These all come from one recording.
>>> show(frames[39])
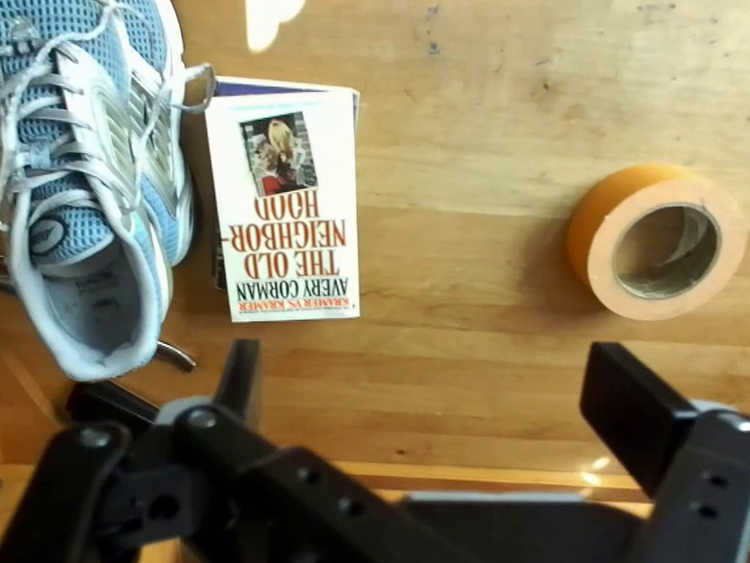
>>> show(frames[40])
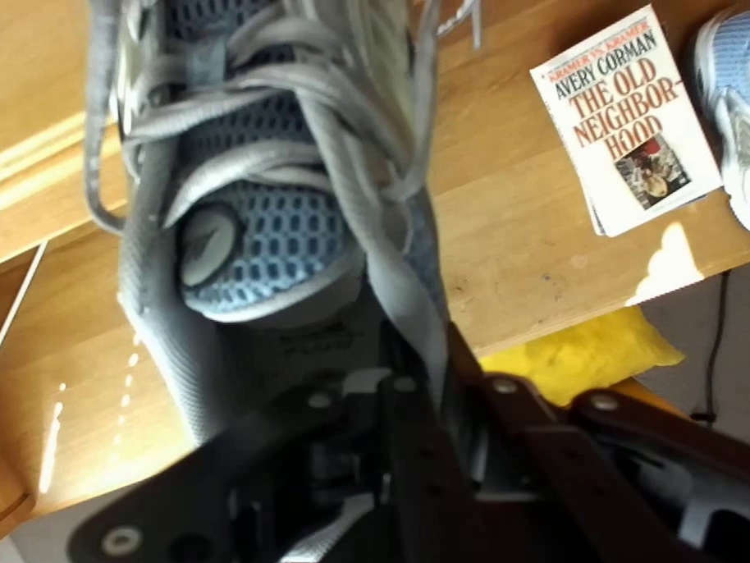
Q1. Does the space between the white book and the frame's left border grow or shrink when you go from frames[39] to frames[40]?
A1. Grow

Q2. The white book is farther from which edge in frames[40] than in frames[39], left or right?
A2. Left

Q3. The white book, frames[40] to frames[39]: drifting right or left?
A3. Left

